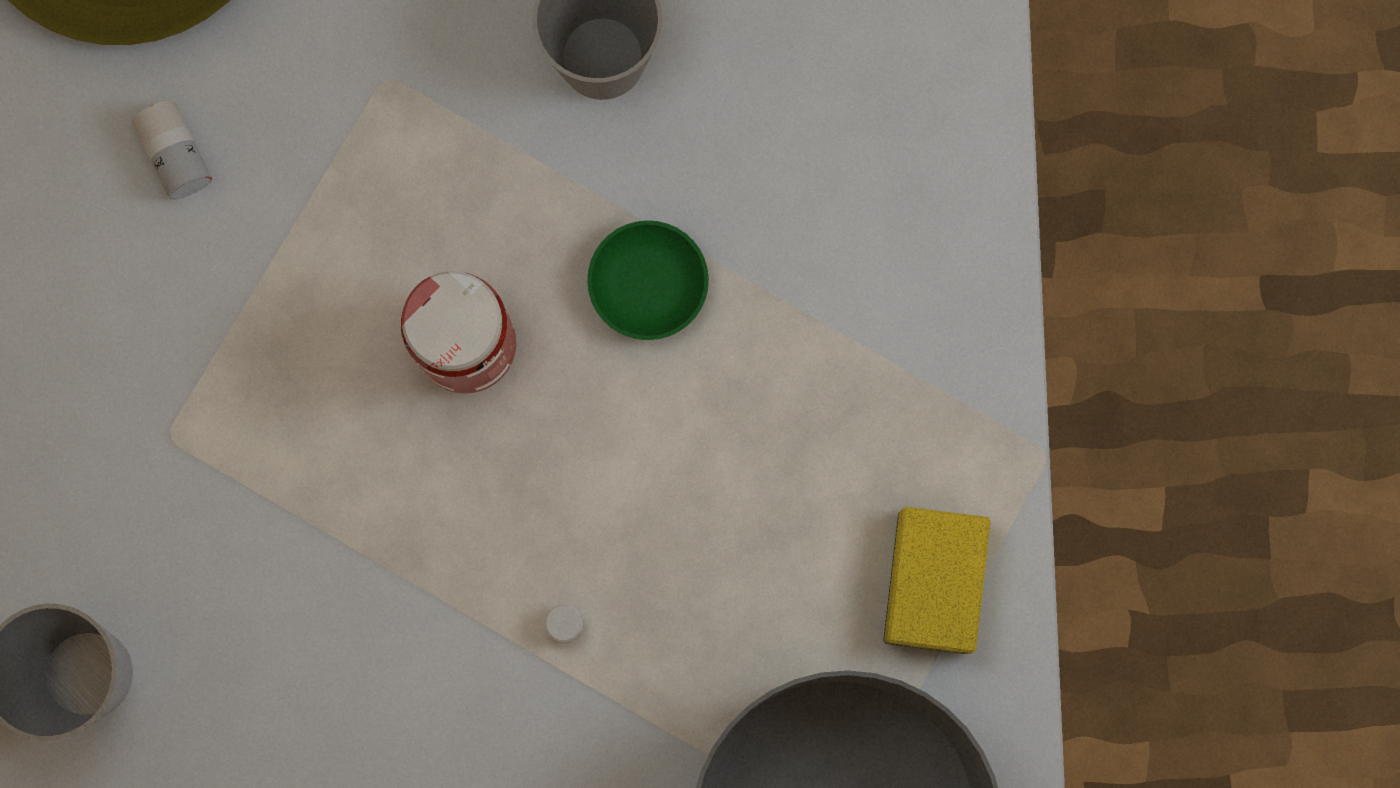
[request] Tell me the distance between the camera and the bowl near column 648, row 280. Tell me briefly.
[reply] Estimated at 1.72 metres.
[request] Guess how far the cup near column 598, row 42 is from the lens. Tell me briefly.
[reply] About 1.74 metres.
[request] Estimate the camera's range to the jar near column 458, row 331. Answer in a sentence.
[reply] I'd say 1.60 metres.
